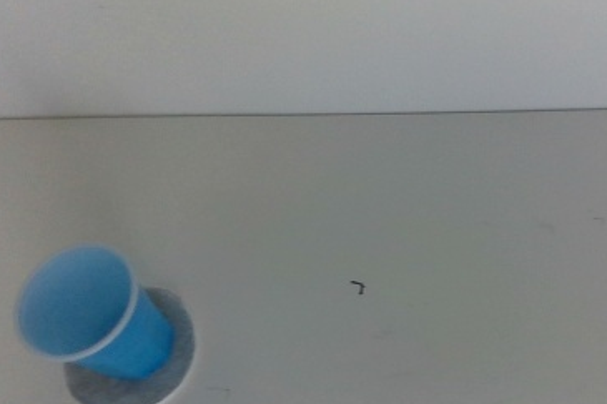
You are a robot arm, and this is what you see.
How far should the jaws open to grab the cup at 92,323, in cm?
6.0 cm
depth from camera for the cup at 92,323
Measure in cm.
43.6 cm
